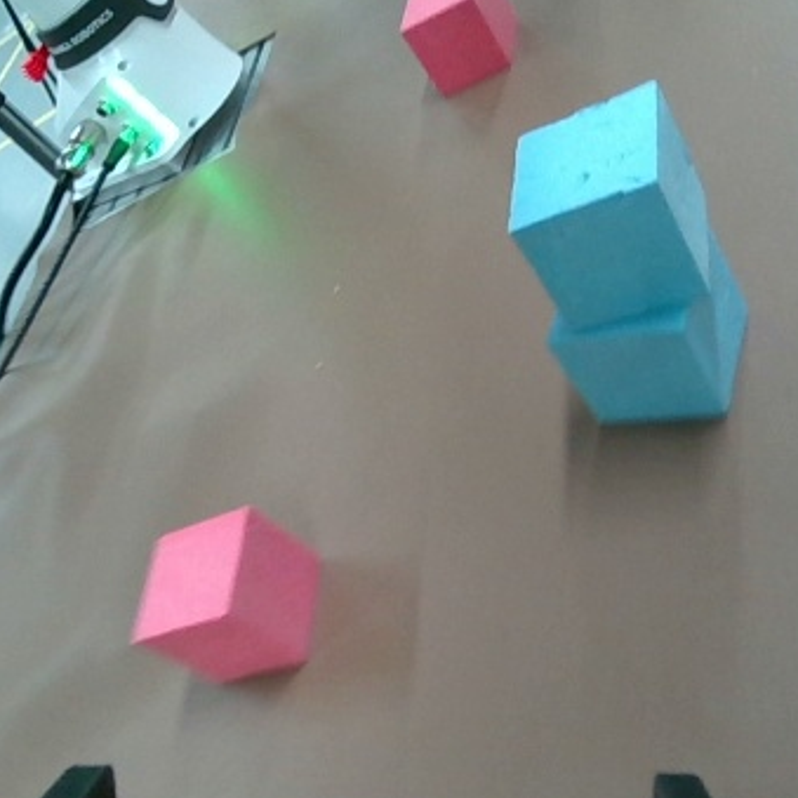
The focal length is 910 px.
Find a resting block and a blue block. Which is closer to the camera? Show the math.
Resting block: pixel (229, 587), depth ~ 40.9 cm
Blue block: pixel (606, 196), depth ~ 31.2 cm
Compare the depths: 31.2 < 40.9
Closer to the camera: blue block
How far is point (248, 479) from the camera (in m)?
0.55
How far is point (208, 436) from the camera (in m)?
0.59
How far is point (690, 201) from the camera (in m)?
0.34
